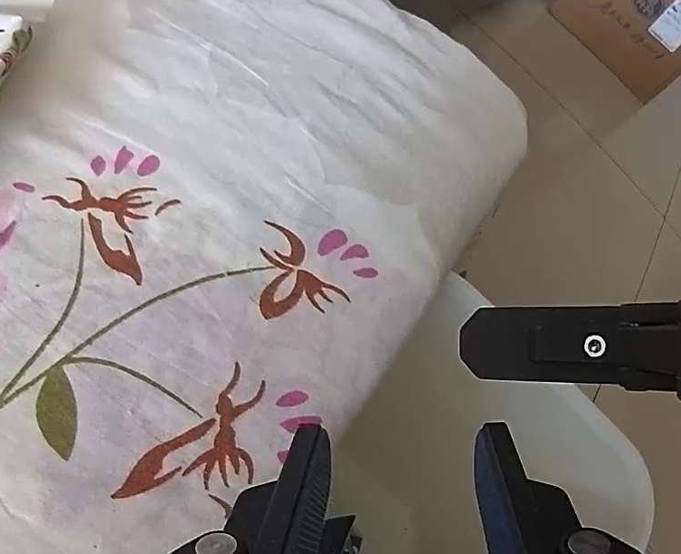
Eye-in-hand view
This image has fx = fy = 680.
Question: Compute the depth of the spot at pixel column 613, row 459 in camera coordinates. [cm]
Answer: About 29.2cm.

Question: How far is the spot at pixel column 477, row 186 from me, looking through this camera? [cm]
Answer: The depth is 26.0cm.

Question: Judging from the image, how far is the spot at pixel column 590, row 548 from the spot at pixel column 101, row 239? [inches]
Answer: About 6.6in apart.

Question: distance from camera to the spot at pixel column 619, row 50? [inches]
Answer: About 43.5in from the camera.

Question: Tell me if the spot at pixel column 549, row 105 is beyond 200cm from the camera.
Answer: No

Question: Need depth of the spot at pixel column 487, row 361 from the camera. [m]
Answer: The camera is 0.143m from the spot at pixel column 487, row 361.

